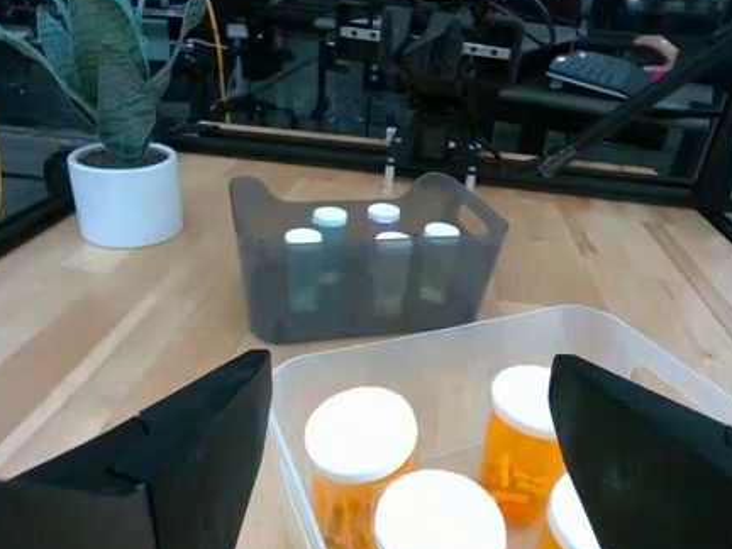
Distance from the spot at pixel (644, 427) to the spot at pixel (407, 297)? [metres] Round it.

Roughly 0.33 meters.

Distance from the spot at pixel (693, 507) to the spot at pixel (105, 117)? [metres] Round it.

Roughly 0.52 meters.

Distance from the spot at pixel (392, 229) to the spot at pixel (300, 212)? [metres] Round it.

Roughly 0.09 meters.

